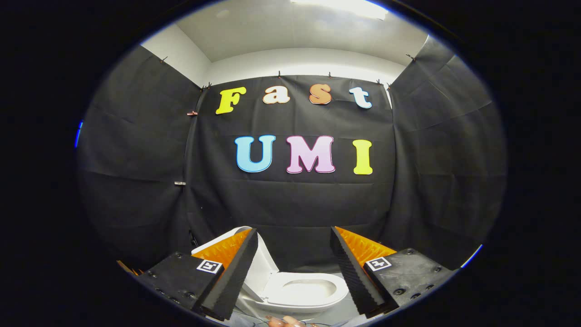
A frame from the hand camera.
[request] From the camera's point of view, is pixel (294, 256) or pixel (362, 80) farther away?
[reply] Pixel (362, 80).
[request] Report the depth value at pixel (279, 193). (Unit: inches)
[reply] 41.4 in.
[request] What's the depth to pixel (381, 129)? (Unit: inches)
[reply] 44.5 in.
